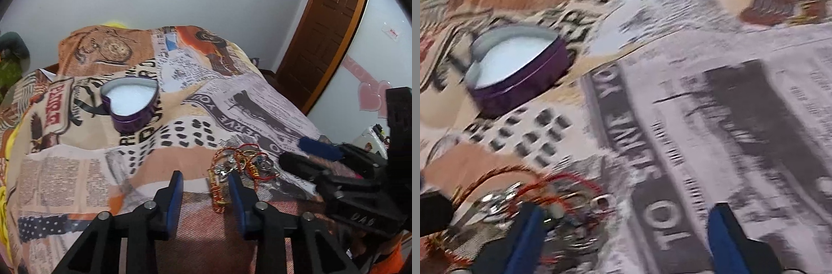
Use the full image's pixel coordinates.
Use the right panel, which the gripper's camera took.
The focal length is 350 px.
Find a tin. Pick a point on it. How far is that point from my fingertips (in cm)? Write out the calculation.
Where the fingertips would meet: at (624, 221), depth ≈ 12.9 cm
Tin: at (517, 74), depth ≈ 28.1 cm
Forward = object depth - fingertip depth = 28.1 - 12.9 = 15.2 cm
Right of the fingertips ≈ -8.8 cm
Down from the fingertips ≈ -7.9 cm
Total distance = sqrt(forward^2 + right^2 + down^2) = sqrt(15.2^2 + (-8.8)^2 + (-7.9)^2) = 19.3 cm
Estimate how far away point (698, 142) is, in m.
0.197
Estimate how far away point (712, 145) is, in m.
0.195
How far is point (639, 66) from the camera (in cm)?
24.7
